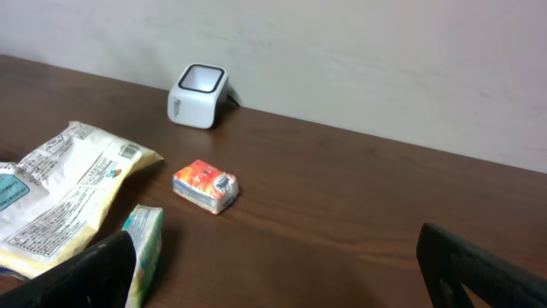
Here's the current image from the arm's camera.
Is the tool tip left of the barcode near (130, 151)?

No.

What is the forward (approach-axis) distance from the jaw tips to the packet near (60, 187), in m? No need to be exact.

0.17

How far apart sideways are the gripper tips and the packet near (60, 187), and in what direction, in m? No need to be exact. Use signs: + is right.

-0.22

